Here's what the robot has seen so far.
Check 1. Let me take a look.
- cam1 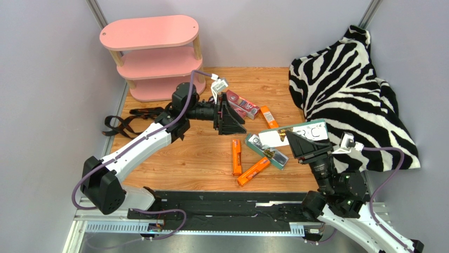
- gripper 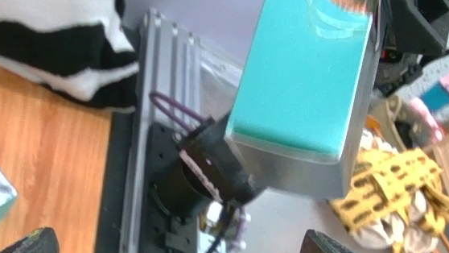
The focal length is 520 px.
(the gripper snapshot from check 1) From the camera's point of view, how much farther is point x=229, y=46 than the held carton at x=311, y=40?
65.5 cm.
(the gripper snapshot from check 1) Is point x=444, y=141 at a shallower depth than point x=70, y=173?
No.
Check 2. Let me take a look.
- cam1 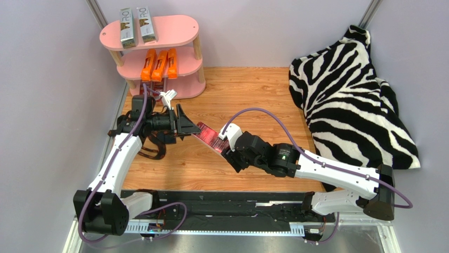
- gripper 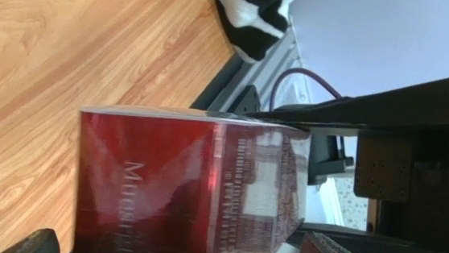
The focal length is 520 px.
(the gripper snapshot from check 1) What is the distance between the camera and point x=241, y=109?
18.3 cm.
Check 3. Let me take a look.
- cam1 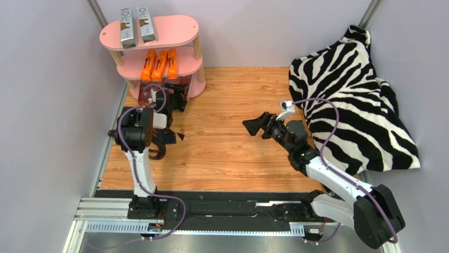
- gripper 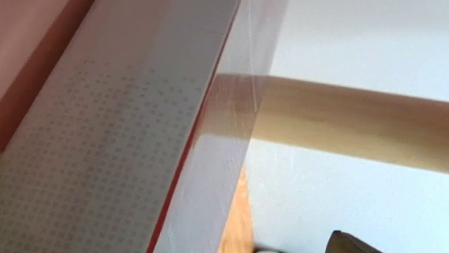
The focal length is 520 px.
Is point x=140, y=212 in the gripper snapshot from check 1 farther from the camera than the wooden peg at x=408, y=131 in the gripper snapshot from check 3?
Yes.
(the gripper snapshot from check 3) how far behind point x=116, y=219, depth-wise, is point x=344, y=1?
26.5 cm.
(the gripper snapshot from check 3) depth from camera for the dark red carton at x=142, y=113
11.4 cm.
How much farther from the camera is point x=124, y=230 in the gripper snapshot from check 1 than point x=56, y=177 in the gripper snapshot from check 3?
42.9 cm.
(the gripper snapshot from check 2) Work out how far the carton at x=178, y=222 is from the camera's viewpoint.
12.1 cm.
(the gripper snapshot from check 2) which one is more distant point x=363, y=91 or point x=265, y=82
Point x=363, y=91.
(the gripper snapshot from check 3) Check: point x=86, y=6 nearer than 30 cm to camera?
Yes.
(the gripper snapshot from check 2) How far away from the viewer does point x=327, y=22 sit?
88.0 cm.
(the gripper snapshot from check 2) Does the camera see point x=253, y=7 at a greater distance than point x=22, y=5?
Yes.
